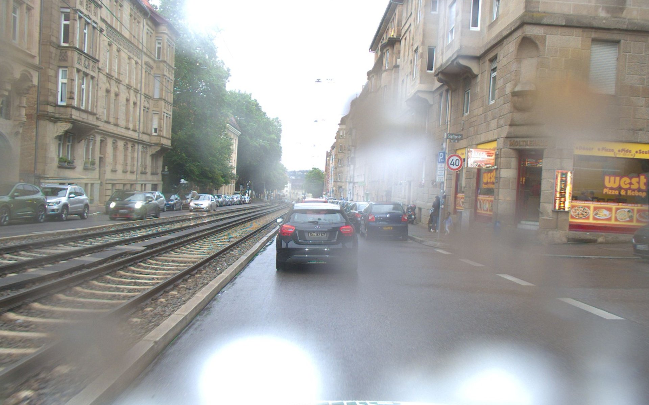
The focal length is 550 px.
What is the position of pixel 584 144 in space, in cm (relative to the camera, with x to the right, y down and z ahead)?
(867, -178, 1857)

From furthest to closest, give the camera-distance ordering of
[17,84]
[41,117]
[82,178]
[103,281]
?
[82,178], [41,117], [17,84], [103,281]

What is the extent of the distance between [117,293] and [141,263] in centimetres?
366

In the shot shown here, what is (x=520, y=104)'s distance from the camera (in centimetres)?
1856

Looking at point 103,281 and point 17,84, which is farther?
point 17,84

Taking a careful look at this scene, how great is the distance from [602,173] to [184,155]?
45.0 m

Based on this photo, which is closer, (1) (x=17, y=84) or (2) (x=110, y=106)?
(1) (x=17, y=84)

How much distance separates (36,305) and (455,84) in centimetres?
2282

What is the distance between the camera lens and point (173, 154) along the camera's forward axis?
5957cm

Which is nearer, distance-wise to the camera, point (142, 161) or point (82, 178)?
point (82, 178)

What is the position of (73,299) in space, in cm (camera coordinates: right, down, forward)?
(-374, 140, 795)

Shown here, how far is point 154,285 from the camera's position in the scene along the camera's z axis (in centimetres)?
965

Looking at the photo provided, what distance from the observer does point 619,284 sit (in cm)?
1041

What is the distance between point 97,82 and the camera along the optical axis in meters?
37.5

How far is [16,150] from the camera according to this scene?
2957 cm

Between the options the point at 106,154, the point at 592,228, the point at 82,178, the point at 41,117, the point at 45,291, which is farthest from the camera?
the point at 106,154

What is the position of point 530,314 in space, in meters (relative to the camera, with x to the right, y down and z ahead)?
(2.75, 1.50, 7.48)

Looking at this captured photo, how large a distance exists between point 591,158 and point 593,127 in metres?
1.17

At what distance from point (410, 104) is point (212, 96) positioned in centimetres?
3931

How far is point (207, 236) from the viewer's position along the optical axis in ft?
65.4

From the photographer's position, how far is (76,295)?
838 cm

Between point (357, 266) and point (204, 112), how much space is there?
5752 centimetres

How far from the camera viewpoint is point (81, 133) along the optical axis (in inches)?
1476
